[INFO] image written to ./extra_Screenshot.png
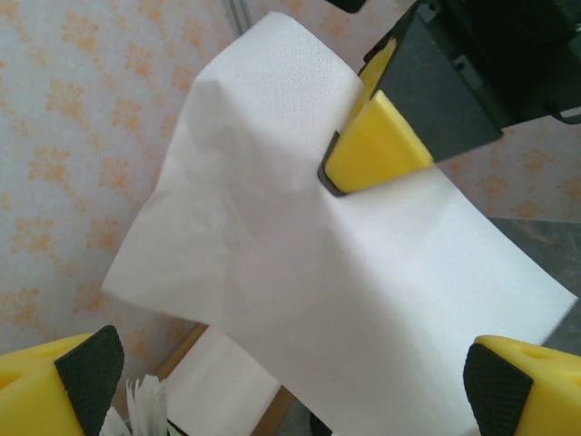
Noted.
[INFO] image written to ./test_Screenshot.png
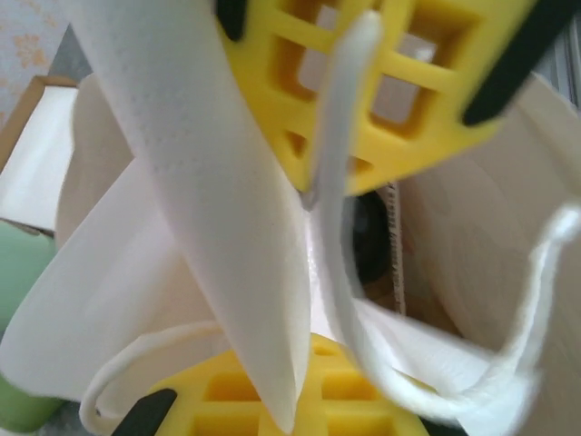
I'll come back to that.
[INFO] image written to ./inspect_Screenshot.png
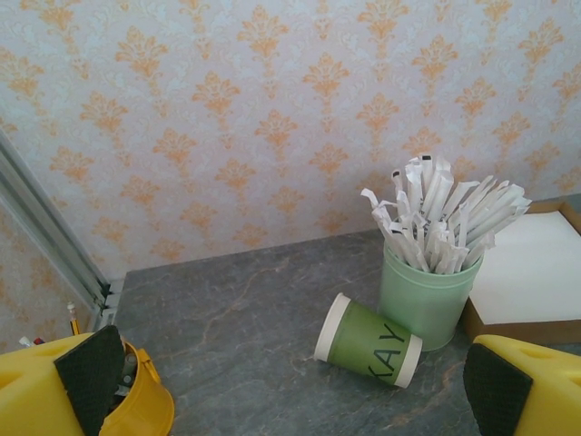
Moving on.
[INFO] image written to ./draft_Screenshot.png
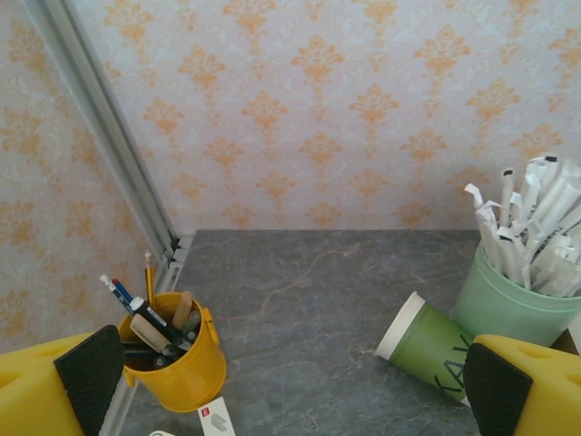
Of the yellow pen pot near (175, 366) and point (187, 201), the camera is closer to the yellow pen pot near (175, 366).
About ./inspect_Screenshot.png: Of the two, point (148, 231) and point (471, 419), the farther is point (148, 231).
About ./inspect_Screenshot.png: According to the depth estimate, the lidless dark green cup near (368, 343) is 407 millimeters from the camera.
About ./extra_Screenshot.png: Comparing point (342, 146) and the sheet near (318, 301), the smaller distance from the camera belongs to point (342, 146).
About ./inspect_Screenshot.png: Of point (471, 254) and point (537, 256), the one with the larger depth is point (537, 256).
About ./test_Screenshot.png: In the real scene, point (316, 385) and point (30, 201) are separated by 501 millimeters, point to point.
